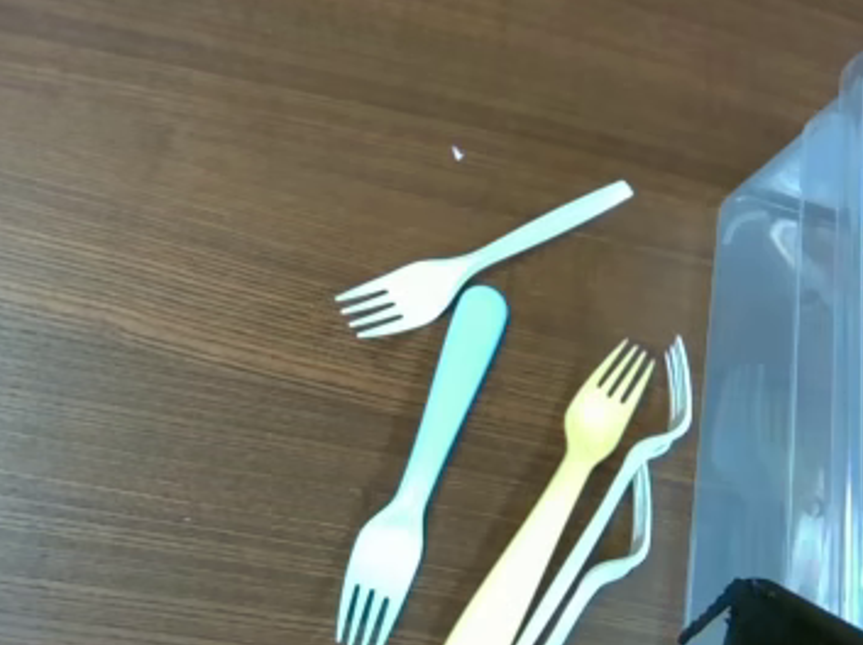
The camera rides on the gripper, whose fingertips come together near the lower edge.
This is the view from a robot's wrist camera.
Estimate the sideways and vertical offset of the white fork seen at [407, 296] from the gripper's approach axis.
Right 2.5 cm; down 6.2 cm
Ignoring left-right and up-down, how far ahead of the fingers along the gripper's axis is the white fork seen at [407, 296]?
Approx. 24.2 cm
